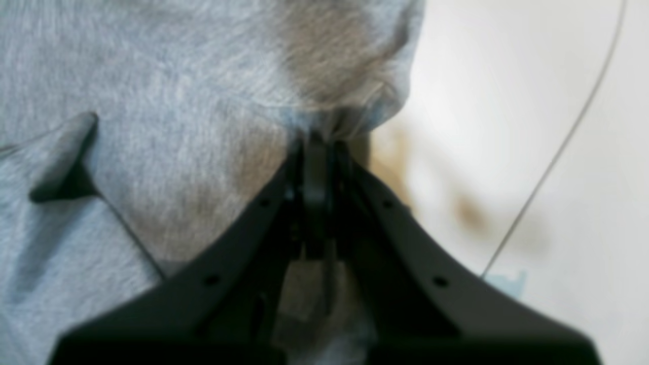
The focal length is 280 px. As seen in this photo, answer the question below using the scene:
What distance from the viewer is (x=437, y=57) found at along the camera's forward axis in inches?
3.94

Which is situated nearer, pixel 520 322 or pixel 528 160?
pixel 520 322

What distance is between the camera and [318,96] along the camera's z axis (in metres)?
0.103

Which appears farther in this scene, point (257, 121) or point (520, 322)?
point (257, 121)

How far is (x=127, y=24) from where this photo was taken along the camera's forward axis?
101 millimetres

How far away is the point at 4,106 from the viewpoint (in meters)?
0.110

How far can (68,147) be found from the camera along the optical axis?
11.1 centimetres

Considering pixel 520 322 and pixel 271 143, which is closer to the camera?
pixel 520 322

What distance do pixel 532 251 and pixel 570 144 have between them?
0.046m

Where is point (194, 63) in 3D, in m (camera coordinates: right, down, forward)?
(-0.049, -0.045, 0.104)

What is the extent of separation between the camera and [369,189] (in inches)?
3.47

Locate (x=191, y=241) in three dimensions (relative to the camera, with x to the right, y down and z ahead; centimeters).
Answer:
(-5.8, 2.5, 12.0)

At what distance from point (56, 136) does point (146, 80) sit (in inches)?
1.72

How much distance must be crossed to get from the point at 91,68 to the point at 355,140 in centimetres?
10.6

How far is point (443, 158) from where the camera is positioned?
0.359 feet

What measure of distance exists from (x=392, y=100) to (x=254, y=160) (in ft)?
0.188

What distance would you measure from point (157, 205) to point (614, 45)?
0.182 m

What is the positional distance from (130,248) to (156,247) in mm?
11

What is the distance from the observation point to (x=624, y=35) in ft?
0.304

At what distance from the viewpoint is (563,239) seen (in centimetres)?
11.3

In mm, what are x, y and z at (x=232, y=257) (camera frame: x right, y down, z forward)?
(-21, 17, 62)
